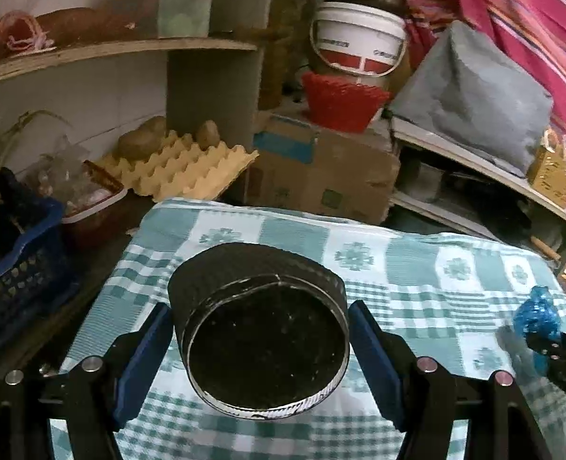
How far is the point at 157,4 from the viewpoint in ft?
1.068

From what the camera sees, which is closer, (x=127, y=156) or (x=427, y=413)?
(x=427, y=413)

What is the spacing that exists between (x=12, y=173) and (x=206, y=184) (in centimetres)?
35.7

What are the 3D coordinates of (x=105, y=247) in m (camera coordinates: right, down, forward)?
(-0.266, 0.026, 0.380)

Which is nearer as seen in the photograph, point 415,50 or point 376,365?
point 376,365

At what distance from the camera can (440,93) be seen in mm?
729

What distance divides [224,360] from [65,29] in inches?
15.05

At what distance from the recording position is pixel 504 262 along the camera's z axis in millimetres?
383

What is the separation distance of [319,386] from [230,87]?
2.203ft

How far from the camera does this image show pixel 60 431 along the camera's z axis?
0.404 ft

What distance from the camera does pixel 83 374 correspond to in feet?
0.190

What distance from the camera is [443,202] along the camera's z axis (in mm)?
851

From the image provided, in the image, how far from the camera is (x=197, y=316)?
0.093 metres

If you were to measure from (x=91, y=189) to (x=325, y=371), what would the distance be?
413 millimetres

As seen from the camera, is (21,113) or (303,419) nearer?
(303,419)

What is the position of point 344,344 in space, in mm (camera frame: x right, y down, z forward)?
(23, 41, 98)

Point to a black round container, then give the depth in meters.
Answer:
(263, 334), 0.094 meters

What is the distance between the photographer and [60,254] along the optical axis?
276 millimetres
